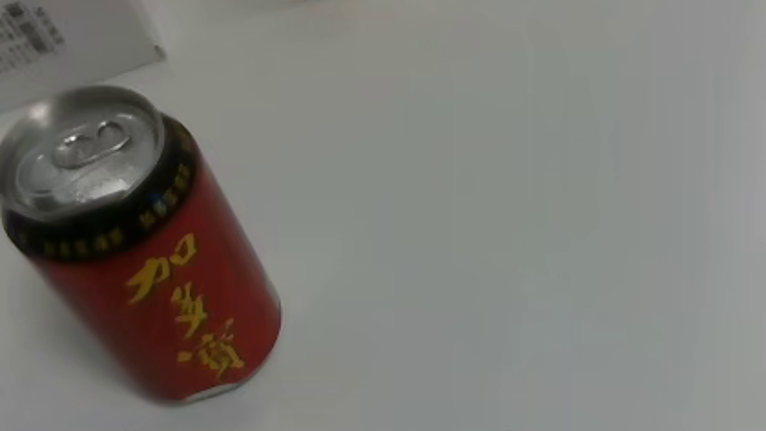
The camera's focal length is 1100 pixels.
Edge to edge, the can @ [115, 207] spans 62 millimetres.
Judging from the image, the can @ [115, 207] is about 122 millimetres long.
The can @ [115, 207] lies at roughly 337 millimetres from the camera.
